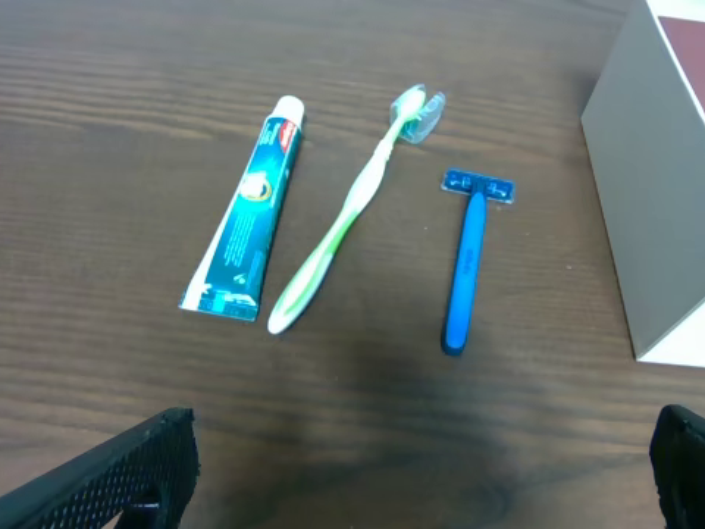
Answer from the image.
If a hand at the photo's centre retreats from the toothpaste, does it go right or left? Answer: right
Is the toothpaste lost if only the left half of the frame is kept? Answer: no
